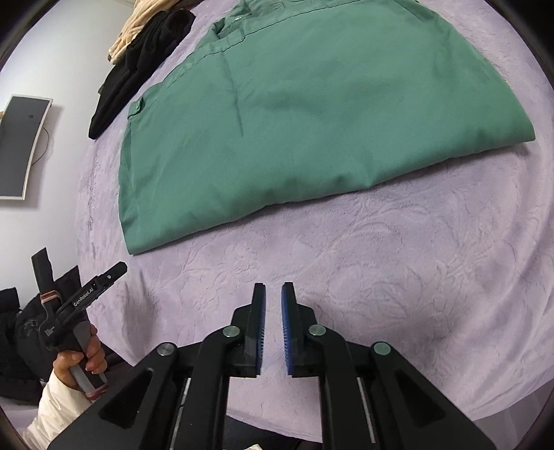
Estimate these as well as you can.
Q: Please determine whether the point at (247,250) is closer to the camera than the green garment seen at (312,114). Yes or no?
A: no
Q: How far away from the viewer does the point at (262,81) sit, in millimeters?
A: The camera is 161 mm from the point at (262,81).
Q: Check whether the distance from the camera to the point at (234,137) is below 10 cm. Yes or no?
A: no
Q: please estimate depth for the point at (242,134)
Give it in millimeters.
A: It's about 167 mm away.
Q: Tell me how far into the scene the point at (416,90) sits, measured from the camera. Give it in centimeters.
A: It's about 10.7 cm away.
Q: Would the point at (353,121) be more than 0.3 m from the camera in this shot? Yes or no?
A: no
